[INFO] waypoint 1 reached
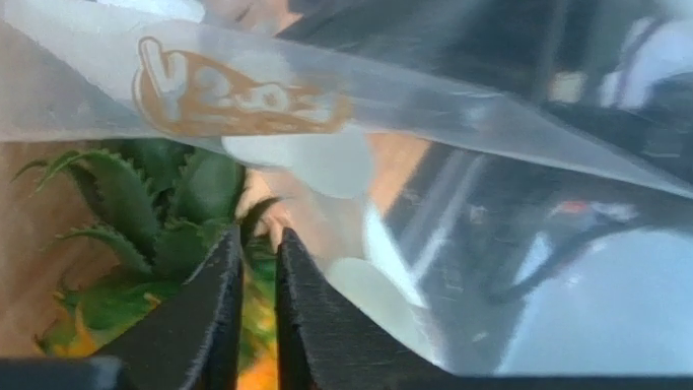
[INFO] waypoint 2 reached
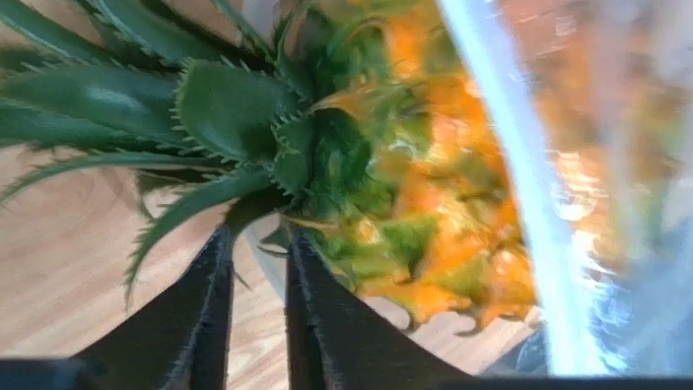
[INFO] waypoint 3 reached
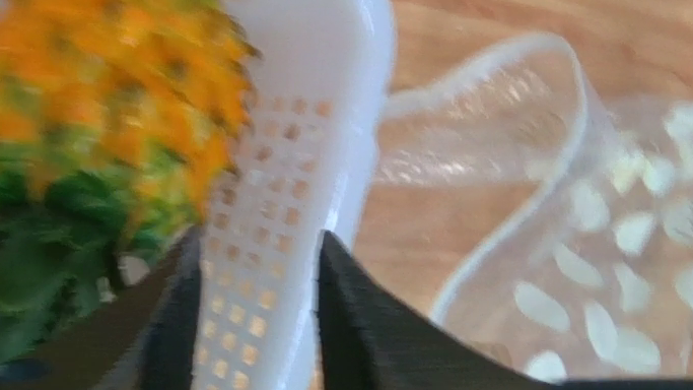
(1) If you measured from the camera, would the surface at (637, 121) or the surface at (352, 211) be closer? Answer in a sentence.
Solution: The closer one is the surface at (352, 211).
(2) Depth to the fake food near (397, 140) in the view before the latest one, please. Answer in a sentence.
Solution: I'd say 15.1 centimeters.
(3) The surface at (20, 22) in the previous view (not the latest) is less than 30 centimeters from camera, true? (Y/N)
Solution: Y
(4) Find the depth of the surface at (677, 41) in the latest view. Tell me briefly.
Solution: Estimated at 46.6 centimeters.
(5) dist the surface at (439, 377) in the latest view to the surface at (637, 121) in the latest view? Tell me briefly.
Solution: Around 42.5 centimeters.
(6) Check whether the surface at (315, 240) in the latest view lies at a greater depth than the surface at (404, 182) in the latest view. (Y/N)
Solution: N
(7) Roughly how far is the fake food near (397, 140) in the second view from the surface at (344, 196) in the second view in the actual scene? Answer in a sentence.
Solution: That's roughly 1.8 centimeters.
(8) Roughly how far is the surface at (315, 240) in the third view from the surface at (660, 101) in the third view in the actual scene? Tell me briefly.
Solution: Looks like 32.4 centimeters.
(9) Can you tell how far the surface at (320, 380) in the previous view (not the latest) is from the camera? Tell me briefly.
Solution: About 7.4 centimeters.
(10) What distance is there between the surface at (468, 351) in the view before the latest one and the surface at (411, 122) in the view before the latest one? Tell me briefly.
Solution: Looks like 17.2 centimeters.
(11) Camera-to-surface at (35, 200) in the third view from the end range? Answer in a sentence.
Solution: It's 20.5 centimeters away.
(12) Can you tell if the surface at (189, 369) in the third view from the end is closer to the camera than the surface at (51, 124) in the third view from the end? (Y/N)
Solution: Y
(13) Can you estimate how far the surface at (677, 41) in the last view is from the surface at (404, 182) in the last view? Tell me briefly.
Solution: Around 23.3 centimeters, point to point.
